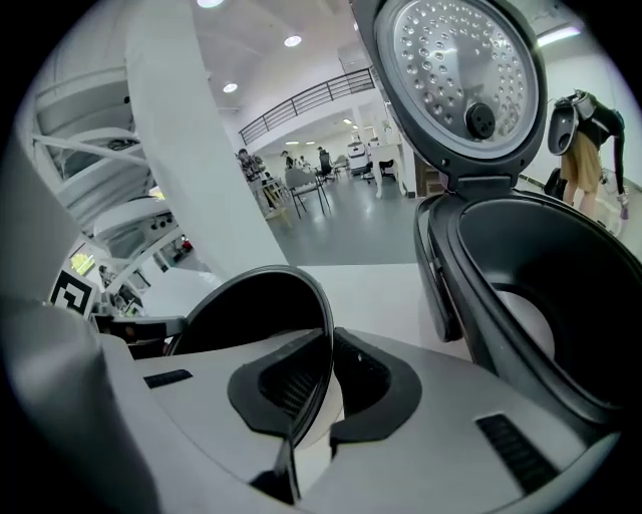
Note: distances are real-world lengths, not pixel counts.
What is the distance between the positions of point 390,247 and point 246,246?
121.2 cm

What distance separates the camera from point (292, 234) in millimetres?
2200

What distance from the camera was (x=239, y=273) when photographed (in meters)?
0.51

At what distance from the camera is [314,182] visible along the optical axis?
2140 millimetres

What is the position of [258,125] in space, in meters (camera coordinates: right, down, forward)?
(-2.649, -4.869, 4.345)

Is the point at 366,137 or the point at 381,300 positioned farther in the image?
the point at 366,137

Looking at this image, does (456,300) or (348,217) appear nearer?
(456,300)

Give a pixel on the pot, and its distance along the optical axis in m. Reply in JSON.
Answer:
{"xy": [252, 307], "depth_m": 0.174}

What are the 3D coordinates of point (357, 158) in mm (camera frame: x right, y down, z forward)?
(855, -2878, 3983)

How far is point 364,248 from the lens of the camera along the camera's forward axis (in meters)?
1.46

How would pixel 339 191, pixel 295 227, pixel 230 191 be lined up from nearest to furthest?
pixel 230 191 → pixel 295 227 → pixel 339 191

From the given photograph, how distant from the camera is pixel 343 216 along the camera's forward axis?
7.053 ft

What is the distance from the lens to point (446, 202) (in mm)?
139

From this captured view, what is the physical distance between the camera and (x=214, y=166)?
15.74 inches

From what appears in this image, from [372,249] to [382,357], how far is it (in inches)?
55.52

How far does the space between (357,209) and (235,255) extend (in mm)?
2002

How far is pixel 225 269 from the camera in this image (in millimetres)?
511

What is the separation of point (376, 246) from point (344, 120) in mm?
4968
